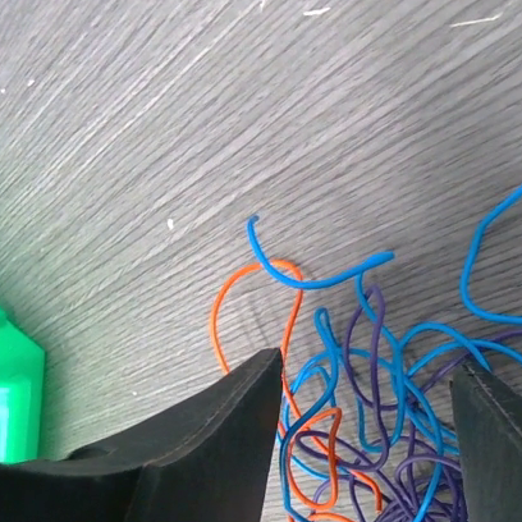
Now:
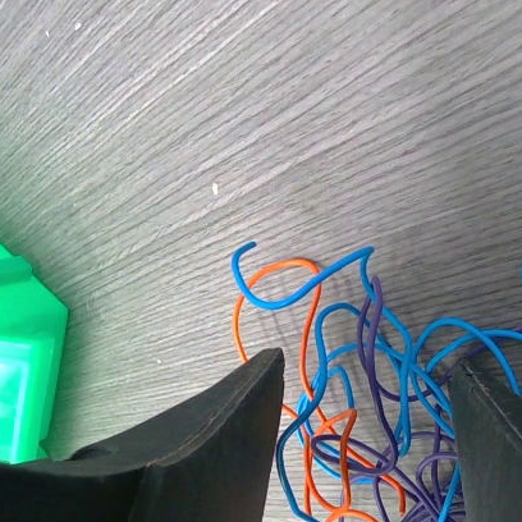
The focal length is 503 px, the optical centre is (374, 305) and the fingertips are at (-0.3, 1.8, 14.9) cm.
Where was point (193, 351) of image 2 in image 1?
[166, 380]
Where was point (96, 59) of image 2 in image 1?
[50, 111]
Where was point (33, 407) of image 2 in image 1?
[16, 449]
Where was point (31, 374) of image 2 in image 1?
[11, 417]
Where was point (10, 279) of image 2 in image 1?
out of view
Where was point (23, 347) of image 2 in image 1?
[1, 391]
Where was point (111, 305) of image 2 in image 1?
[85, 343]
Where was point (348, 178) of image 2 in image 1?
[289, 204]
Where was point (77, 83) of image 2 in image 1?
[35, 135]
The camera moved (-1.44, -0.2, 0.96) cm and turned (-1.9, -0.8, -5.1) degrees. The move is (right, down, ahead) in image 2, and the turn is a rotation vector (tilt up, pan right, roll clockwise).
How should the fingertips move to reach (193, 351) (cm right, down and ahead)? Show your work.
In image 1: (166, 380)
Lens distortion: small, but the parallax is too slight for a reliable depth
Estimated depth ≈ 21.3 cm
Right of the camera = (x - centre x) * depth / focal length = (193 - 374) * 21.3 / 503 = -7.7 cm
Down from the camera = (y - centre y) * depth / focal length = (351 - 305) * 21.3 / 503 = 1.9 cm
From the fingertips = (right, down, depth) - fingertips = (-7.7, 1.9, 21.3) - (-0.3, 1.8, 14.9) = (-7.4, 0.1, 6.4) cm
Is that point where the fingertips would close? no
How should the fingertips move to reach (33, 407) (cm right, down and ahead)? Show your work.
In image 1: (16, 449)
Lens distortion: too large to triangulate
Estimated depth ≈ 24.0 cm
Right of the camera ≈ -16.5 cm
Down from the camera ≈ 4.9 cm
From the fingertips = (right, down, depth) - fingertips = (-16.5, 4.9, 24.0) - (-0.3, 1.8, 14.9) = (-16.2, 3.1, 9.1) cm
Is that point where the fingertips would close? no
